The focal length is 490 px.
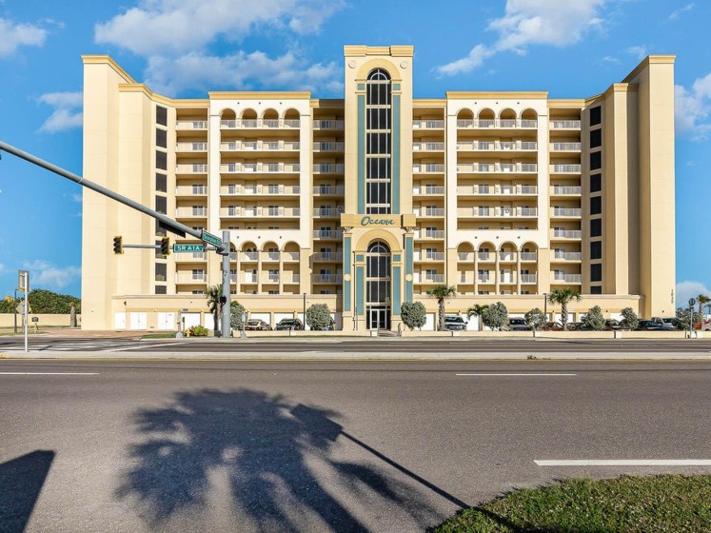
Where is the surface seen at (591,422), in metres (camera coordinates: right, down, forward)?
(3.34, 2.20, 6.83)

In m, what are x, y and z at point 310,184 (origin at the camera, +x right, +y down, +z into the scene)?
(-5.10, -9.45, 56.49)

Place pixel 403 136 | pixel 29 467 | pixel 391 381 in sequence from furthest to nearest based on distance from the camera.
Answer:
pixel 403 136 > pixel 391 381 > pixel 29 467

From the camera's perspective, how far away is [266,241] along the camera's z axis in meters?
56.2

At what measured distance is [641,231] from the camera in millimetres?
52426

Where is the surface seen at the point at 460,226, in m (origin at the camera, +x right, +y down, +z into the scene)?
(12.17, -4.70, 56.52)

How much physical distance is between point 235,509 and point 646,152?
59.1 meters

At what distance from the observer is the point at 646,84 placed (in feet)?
170

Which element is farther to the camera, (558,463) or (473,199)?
(473,199)

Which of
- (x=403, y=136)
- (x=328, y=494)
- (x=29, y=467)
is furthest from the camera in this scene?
(x=403, y=136)

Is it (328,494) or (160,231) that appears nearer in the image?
(328,494)

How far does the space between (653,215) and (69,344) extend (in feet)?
176

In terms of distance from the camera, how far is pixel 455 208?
183 feet

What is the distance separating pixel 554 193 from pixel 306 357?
4935 cm

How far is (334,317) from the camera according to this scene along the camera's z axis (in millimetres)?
52827

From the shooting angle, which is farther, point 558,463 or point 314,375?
point 314,375

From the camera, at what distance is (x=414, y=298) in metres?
52.1

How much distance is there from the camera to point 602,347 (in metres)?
22.2

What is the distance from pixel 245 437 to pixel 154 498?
183 cm

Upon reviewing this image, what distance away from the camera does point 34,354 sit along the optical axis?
16194 millimetres

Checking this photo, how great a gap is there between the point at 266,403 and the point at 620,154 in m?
56.3

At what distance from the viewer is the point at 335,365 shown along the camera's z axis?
13574mm

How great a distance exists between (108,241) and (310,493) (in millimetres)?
54361
